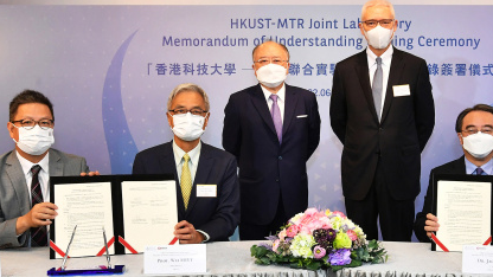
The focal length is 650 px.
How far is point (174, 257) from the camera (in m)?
2.64
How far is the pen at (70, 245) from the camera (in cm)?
270.5
